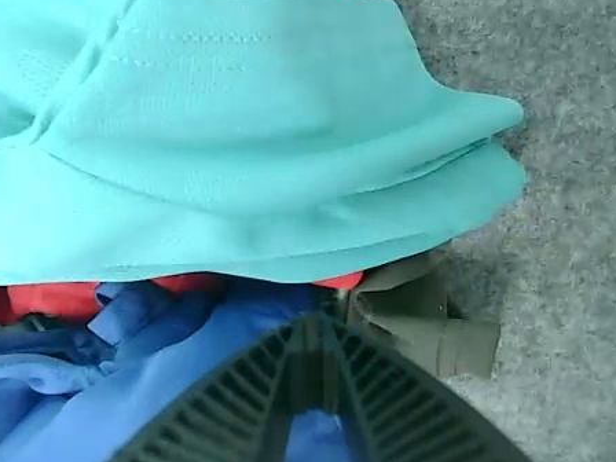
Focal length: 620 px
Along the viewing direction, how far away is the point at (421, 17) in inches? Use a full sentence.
Relative to the camera, the point at (421, 17) sits at a depth of 8.9 inches.
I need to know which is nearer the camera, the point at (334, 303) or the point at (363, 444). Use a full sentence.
Of the point at (334, 303) and the point at (363, 444), the one in front from the camera's view is the point at (363, 444).
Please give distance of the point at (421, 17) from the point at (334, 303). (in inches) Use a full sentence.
From the point at (421, 17) to the point at (334, 303) it is 4.3 inches.
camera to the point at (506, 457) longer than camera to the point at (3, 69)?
no
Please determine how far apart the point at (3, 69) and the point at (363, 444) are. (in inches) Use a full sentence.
Between the point at (3, 69) and the point at (363, 444), the distance is 4.6 inches.
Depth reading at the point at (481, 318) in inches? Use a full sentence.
The range from the camera to the point at (481, 318) is 9.6 inches.
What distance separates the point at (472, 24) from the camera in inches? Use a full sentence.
The photo places the point at (472, 24) at a depth of 8.8 inches.
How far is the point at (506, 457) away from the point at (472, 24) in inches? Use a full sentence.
Going straight from the point at (506, 457) to the point at (472, 24) covers 7.0 inches.
